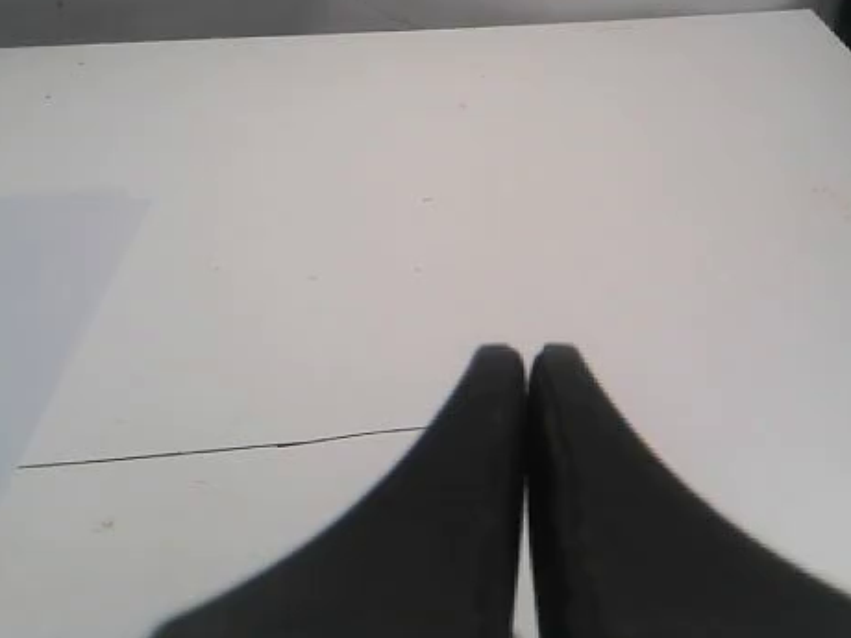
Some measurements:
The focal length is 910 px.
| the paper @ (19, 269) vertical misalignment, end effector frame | 110 millimetres down |
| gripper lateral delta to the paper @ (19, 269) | 236 millimetres left |
